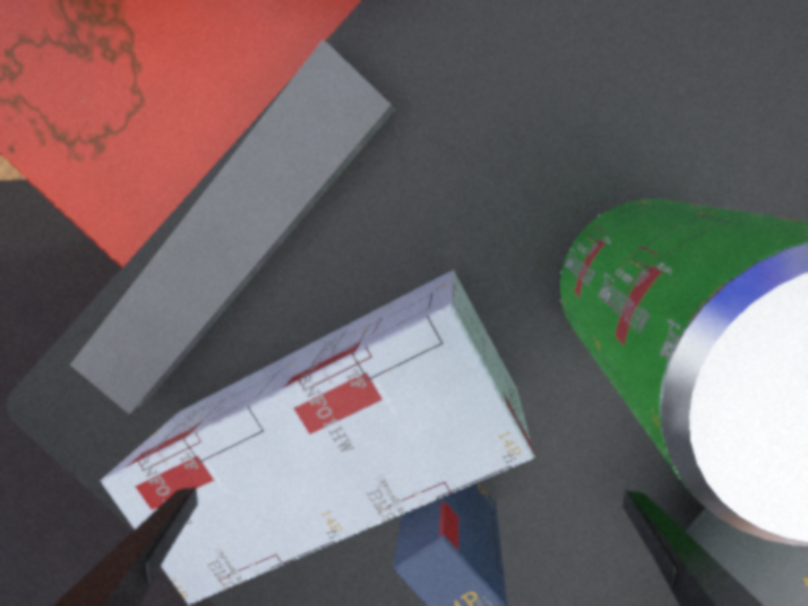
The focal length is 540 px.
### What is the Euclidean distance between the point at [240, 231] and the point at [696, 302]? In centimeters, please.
~16.6 cm

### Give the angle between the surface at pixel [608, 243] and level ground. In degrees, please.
~90 deg

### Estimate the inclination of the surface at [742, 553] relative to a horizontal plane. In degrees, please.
~60 deg

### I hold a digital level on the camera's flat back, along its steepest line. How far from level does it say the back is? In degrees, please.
~15 deg

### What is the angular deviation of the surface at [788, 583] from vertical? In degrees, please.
~61 deg

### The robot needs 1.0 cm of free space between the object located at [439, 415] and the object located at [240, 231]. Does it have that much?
yes

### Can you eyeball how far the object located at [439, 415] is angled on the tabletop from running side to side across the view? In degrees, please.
~29 deg

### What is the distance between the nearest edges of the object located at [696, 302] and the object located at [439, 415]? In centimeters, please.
~3.2 cm

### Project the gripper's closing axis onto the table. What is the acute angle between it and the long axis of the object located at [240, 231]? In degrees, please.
~48 deg

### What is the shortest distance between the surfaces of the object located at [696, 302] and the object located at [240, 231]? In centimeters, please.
~8.8 cm

